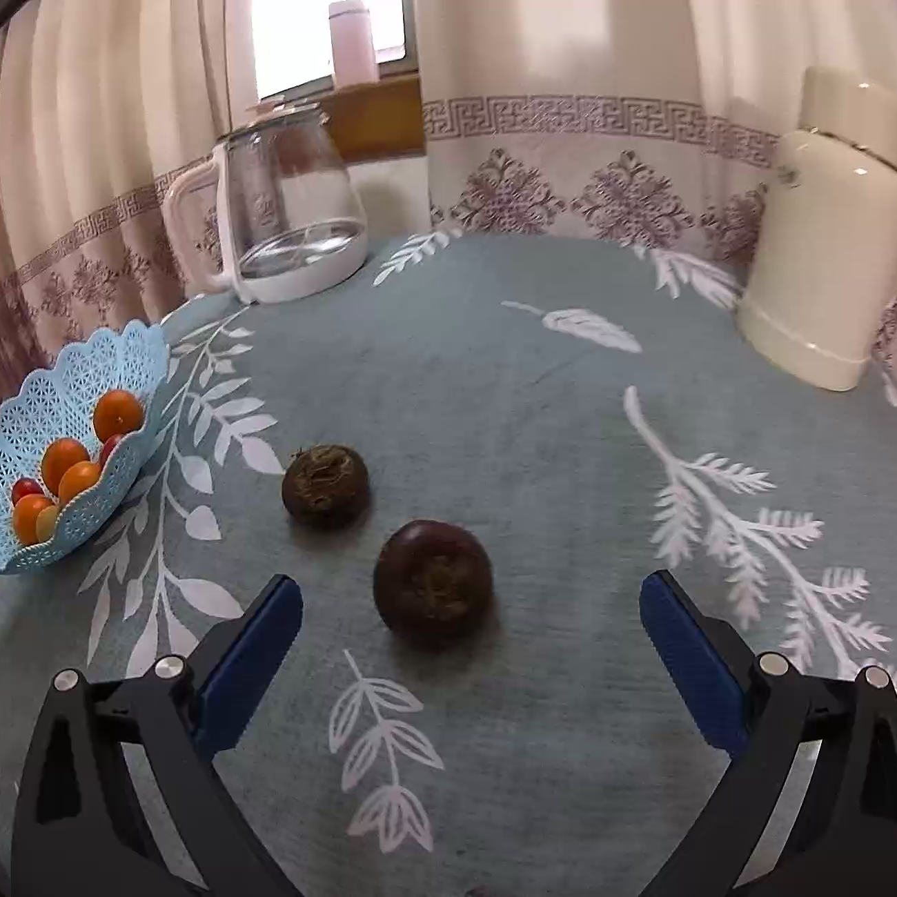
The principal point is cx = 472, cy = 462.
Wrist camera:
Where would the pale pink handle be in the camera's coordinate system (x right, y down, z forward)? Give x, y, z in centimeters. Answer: [-25.8, -17.2, 32.7]
